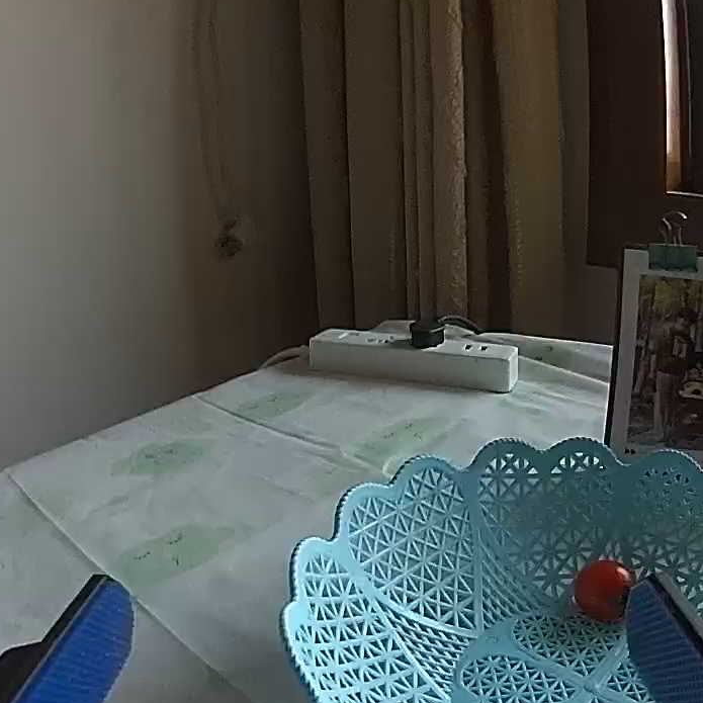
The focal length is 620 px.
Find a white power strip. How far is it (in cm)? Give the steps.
Position in the image: (461, 363)
Edges: (308, 345), (517, 369)
Size in the image = √((517 − 308)² + (369 − 345)²) = 210 px
Physical size ≈ 19.0 cm
Distance = focal length × physical size / size in the image = 620 × 19.0 / 210 = 56.1 cm
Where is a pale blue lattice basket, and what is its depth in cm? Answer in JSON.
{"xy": [439, 646], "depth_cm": 22.8}
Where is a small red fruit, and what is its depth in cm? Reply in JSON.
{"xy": [602, 587], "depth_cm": 23.7}
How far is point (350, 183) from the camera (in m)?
0.84
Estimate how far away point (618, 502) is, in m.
0.27
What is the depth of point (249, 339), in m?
0.89
